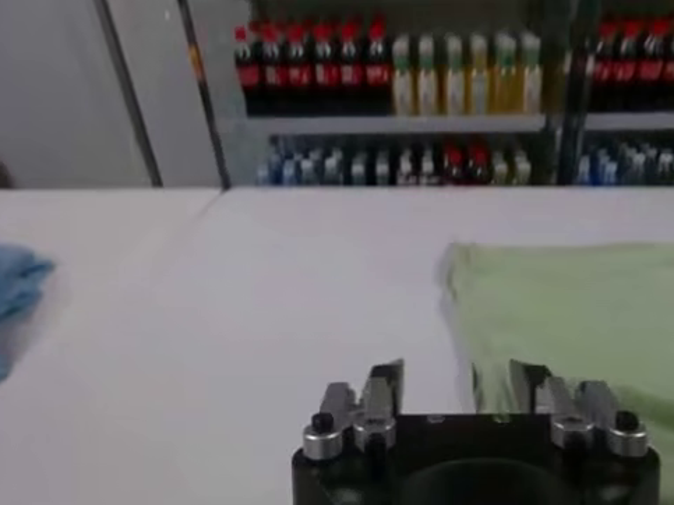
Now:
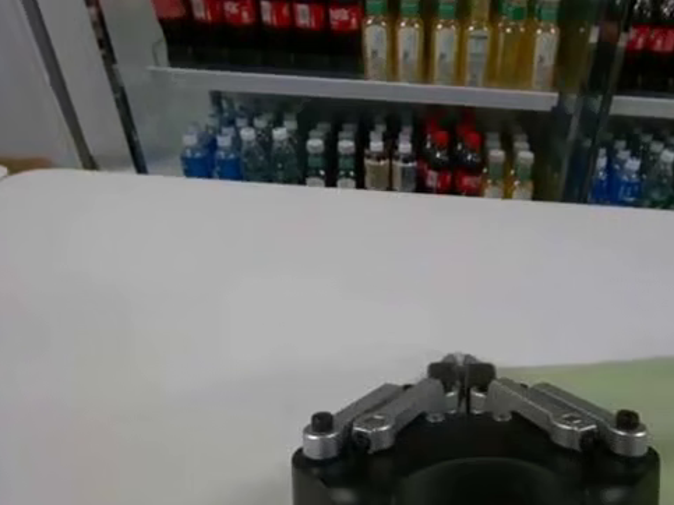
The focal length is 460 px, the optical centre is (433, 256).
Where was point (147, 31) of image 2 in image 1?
[234, 94]
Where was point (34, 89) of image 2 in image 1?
[123, 144]
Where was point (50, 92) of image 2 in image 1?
[136, 145]
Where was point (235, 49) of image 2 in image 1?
[297, 102]
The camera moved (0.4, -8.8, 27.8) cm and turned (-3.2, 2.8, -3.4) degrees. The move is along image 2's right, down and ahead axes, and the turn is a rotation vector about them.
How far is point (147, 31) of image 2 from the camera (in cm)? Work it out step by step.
Same point in image 1: (234, 94)
Lens distortion: small
Corrected for the turn = (234, 94) rotated by (3.2, -2.8, 3.4) degrees = (213, 48)
Parallax in x = 213 - 147 = 66 px
Pixels from centre = 213 - 433 = -220 px
Depth = (focal length * move right - pixels from centre * move ahead) / parallax = (460 * 0.4 - (-220) * 27.8) / 66 = (184 - (-6116)) / 66 = 6300 / 66 = 95.5 cm
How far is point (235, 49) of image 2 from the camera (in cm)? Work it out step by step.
Same point in image 1: (297, 102)
Lens distortion: small
Corrected for the turn = (297, 102) rotated by (3.2, -2.8, 3.4) degrees = (280, 61)
Parallax in x = 280 - 235 = 45 px
Pixels from centre = 280 - 433 = -153 px
Depth = (focal length * move right - pixels from centre * move ahead) / parallax = (460 * 0.4 - (-153) * 27.8) / 45 = (184 - (-4253.4)) / 45 = 4437.4 / 45 = 98.6 cm
